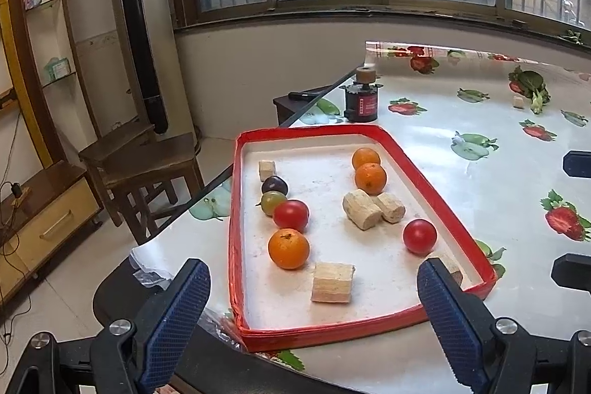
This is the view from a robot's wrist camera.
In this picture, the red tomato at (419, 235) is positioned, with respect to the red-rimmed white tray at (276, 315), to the right.
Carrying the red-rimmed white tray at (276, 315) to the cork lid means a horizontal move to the right in the frame.
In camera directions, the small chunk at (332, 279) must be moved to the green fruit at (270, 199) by 57 millimeters left, 53 millimeters up and 93 millimeters forward.
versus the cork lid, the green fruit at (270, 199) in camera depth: closer
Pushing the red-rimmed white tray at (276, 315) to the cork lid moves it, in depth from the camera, farther
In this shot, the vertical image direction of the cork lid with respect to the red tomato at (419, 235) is up.
